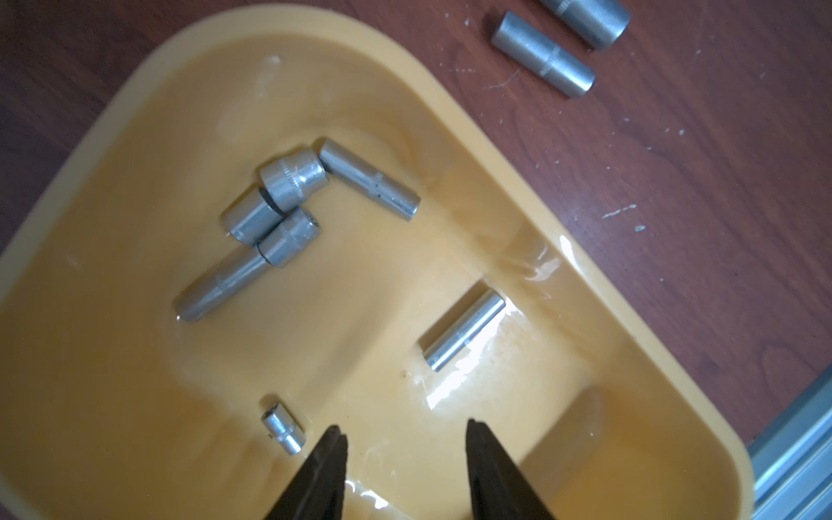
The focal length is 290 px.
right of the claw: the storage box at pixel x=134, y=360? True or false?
false
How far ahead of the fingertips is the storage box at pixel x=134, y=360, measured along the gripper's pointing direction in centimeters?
2.8 cm
